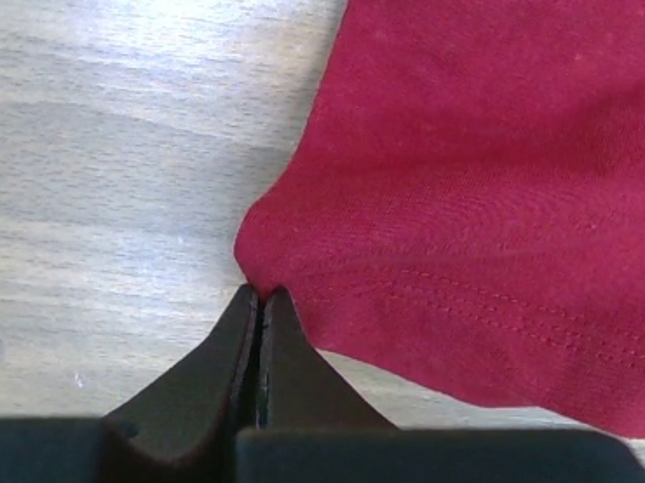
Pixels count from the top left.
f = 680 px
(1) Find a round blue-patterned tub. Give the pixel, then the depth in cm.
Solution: Can't see any round blue-patterned tub.
